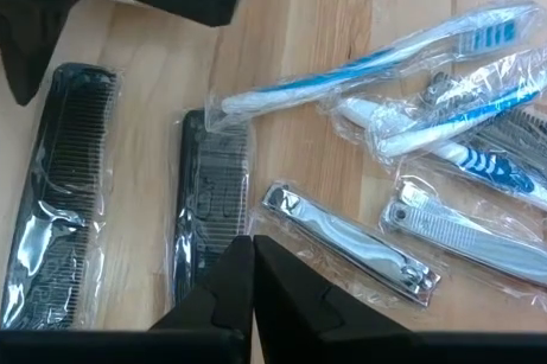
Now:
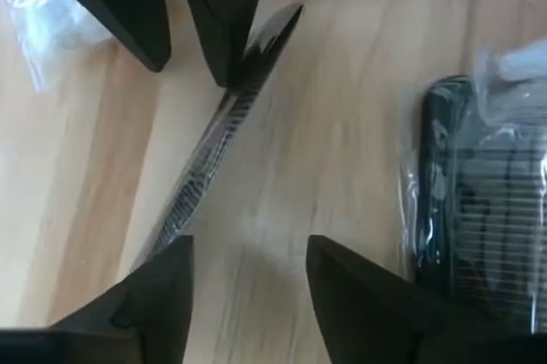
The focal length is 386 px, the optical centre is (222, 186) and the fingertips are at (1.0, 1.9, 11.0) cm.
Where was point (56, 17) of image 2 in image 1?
out of view
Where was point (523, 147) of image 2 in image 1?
[236, 152]
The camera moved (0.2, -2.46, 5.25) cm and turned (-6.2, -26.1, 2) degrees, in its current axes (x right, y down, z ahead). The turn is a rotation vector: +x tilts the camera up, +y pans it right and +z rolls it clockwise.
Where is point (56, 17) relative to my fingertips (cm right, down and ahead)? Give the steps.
Same point in image 1: out of view, so can't triangulate
Depth by eye: about 16.3 cm
Right of the camera = (x - centre x) * depth / focal length = (56 - 222) * 16.3 / 386 = -7.0 cm
Down from the camera = (y - centre y) * depth / focal length = (17 - 186) * 16.3 / 386 = -7.1 cm
Offset = (right, down, depth) - fingertips = (-7.0, -7.1, 16.3) - (1.0, 1.9, 11.0) = (-8.0, -9.0, 5.3) cm
Between the fingers? no
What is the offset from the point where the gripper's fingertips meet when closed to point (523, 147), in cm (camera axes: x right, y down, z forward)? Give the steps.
Same point in image 1: (236, 152)
Lens distortion: small
Without the rotation = (236, 152) rotated by (6.2, 26.1, -2) degrees = (429, 97)
Shift in x = 429 - 523 = -94 px
Pixels from centre = 429 - 222 = 207 px
Depth = (focal length * move right - pixels from centre * move ahead) / shift = (386 * 0.2 - 207 * 5.25) / (-94) = (77.2 - 1086.75) / (-94) = -1009.55 / (-94) = 10.7 cm
Right of the camera: about 8.5 cm
Down from the camera: about -1.1 cm
Offset = (right, down, depth) - fingertips = (8.5, -1.1, 10.7) - (1.0, 1.9, 11.0) = (7.5, -3.0, -0.3) cm
Between the fingers? no
